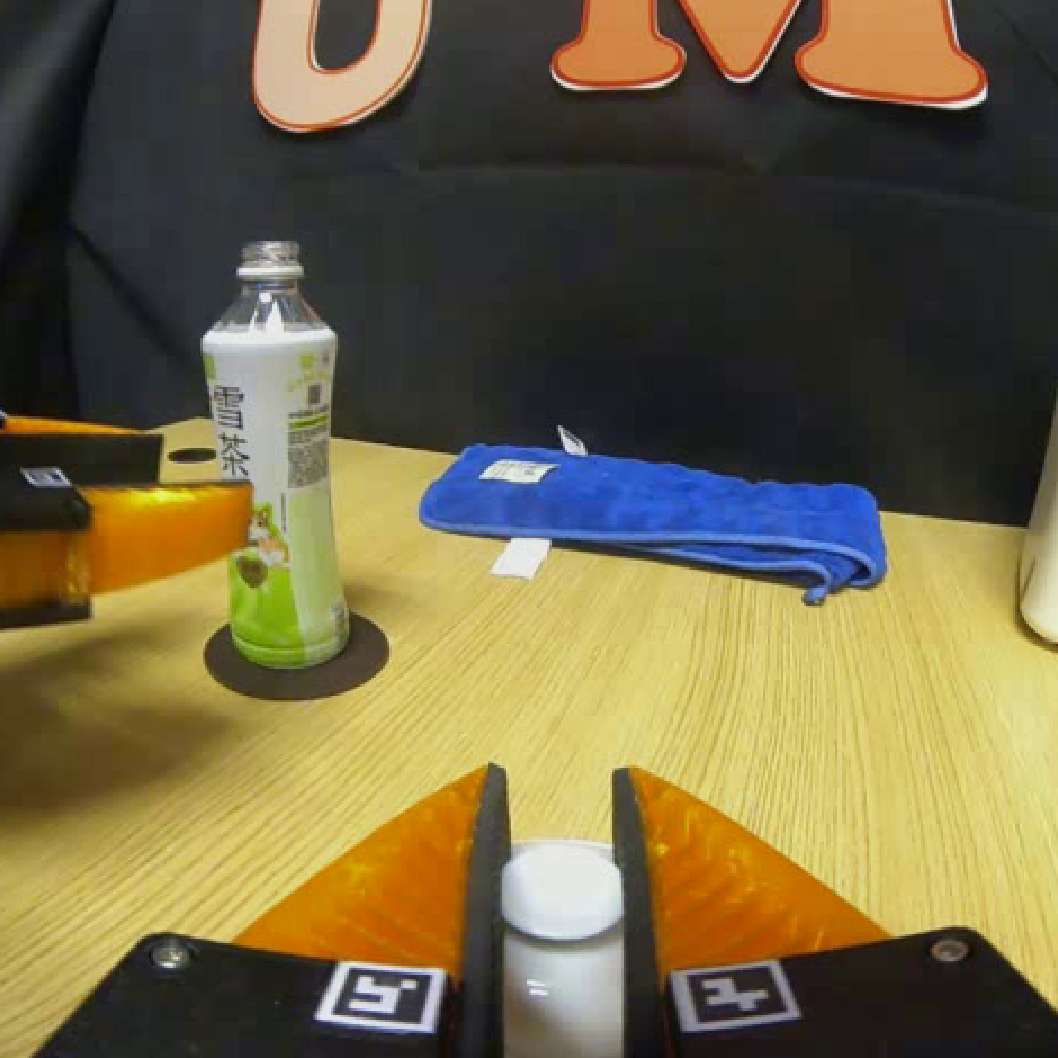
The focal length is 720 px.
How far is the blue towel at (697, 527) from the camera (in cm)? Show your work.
Real size ~ 31.6 cm
Opposite edges: (425, 495), (884, 550)
Apparent size = sqrt((884 - 425)**2 + (550 - 495)**2) = 462 px
Depth = focal length * real size / apparent size = 720 * 31.6 / 462 = 49.2 cm
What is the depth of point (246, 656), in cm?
30.5
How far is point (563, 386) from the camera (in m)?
0.593
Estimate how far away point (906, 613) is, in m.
0.367
